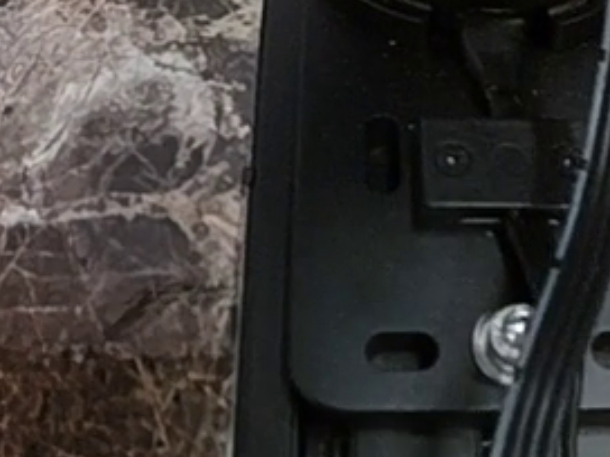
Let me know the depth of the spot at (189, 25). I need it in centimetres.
The depth is 16.2 centimetres.
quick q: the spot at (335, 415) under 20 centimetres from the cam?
Yes.
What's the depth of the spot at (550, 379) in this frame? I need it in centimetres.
It's 8.2 centimetres away.
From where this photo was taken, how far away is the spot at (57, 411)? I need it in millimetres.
It's 126 millimetres away.
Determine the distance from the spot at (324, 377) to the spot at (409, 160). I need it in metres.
Roughly 0.040 metres in a straight line.
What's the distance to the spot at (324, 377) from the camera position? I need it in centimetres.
Somewhere near 11.5 centimetres.
